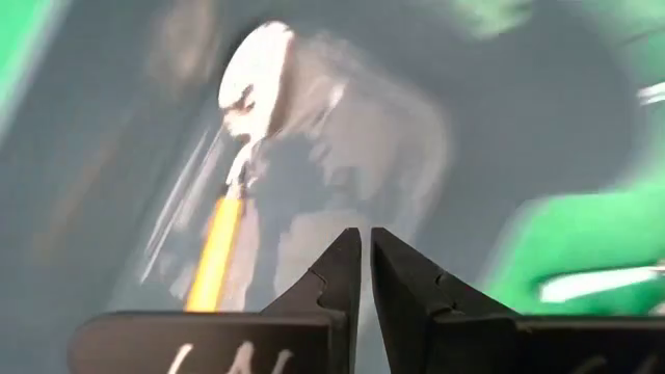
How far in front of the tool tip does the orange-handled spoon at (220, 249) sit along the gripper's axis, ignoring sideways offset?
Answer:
3.2 inches from the fingertips.
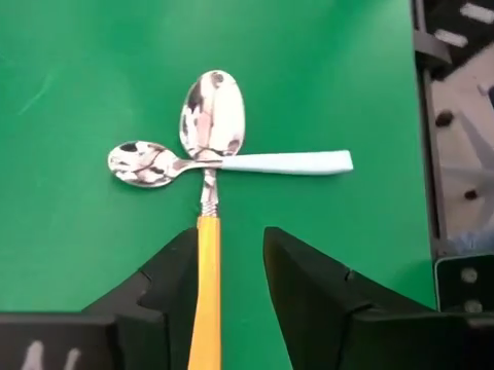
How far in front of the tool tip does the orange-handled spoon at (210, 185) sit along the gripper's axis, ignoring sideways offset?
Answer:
3.8 inches from the fingertips.
